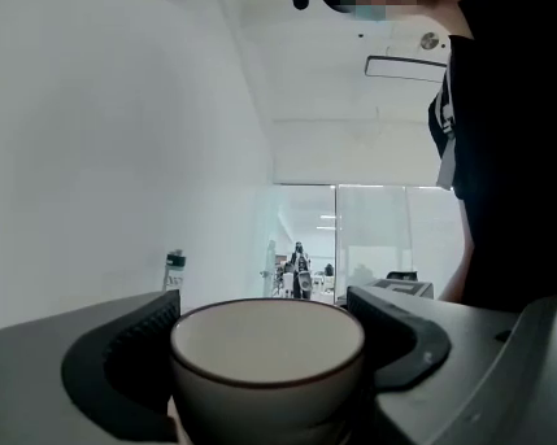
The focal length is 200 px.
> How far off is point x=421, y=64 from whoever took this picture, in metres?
1.154 metres
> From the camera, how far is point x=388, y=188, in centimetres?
275.6 centimetres
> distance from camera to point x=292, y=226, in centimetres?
320.9 centimetres
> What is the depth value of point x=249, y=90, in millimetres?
1520 millimetres
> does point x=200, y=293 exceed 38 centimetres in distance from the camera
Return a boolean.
True
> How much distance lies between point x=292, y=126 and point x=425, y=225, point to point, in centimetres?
251.6 centimetres
